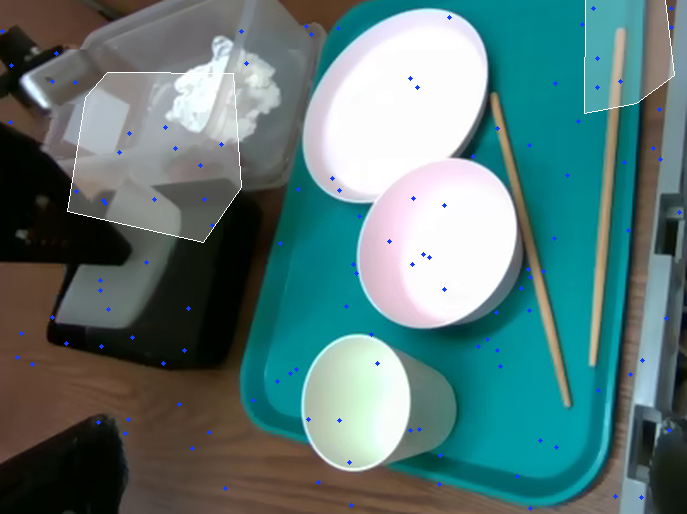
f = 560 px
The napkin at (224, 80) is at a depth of 48 cm.
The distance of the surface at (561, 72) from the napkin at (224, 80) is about 28 cm.
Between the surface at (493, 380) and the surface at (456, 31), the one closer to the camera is the surface at (493, 380).
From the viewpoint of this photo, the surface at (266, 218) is 55 cm away.
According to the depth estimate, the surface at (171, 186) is 60 cm from the camera.
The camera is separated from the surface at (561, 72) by 40 cm.
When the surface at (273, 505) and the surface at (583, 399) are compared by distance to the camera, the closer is the surface at (583, 399).
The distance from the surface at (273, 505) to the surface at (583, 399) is 26 cm.
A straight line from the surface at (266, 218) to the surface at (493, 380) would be 28 cm long.
